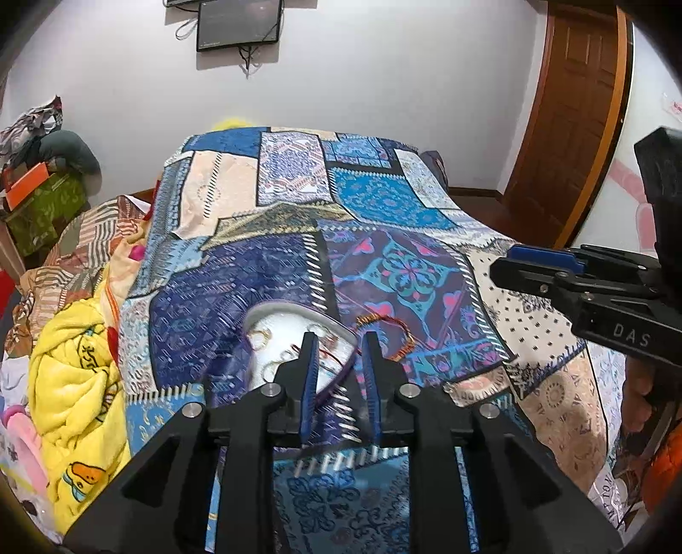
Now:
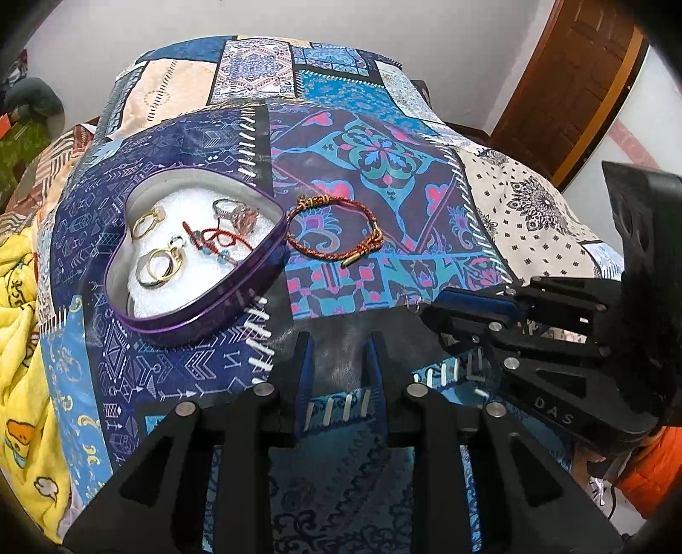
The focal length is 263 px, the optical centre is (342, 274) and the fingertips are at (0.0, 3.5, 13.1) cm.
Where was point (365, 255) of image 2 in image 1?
[404, 356]
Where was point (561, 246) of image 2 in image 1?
[550, 322]
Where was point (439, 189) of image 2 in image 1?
[453, 295]
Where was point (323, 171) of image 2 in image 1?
[372, 295]
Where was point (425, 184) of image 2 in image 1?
[443, 294]
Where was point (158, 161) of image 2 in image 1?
[249, 285]
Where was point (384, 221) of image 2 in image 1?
[414, 329]
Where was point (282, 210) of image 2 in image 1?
[353, 334]
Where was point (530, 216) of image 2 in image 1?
[526, 301]
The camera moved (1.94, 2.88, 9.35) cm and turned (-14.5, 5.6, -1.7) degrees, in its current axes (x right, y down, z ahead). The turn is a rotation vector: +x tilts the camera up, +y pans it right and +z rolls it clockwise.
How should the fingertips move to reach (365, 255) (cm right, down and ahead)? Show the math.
Same point in image 1: (404, 356)
Lens distortion: too large to triangulate
Estimated depth ≈ 16.1 cm
Right of the camera = (x - centre x) × depth / focal length = (365 - 342) × 16.1 / 263 = 1.4 cm
Down from the camera = (y - centre y) × depth / focal length = (255 - 274) × 16.1 / 263 = -1.2 cm
From the fingertips = (right, down, depth) - fingertips = (1.4, -1.2, 16.1) - (0.0, 3.5, 13.1) = (1.4, -4.7, 3.0) cm
Is that point where the fingertips would close? no
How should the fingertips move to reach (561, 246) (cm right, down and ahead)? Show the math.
Same point in image 1: (550, 322)
Lens distortion: noticeable, but triangulation still works here
With the camera's turn undone = (550, 322) rotated by (14.5, -5.6, 1.7) degrees = (508, 259)
Shift in x = 508 - 561 = -53 px
Pixels from centre = 508 - 342 = 166 px
Depth = (focal length × move right - pixels from centre × move ahead) / shift = (263 × 1.94 - 166 × 9.35) / (-53) = (510.22 - 1552.1) / (-53) = -1041.88 / (-53) = 19.7 cm
Right of the camera ≈ 22.3 cm
Down from the camera ≈ -2.9 cm
From the fingertips = (right, down, depth) - fingertips = (22.3, -2.9, 19.7) - (0.0, 3.5, 13.1) = (22.3, -6.4, 6.6) cm
Is that point where the fingertips would close? no
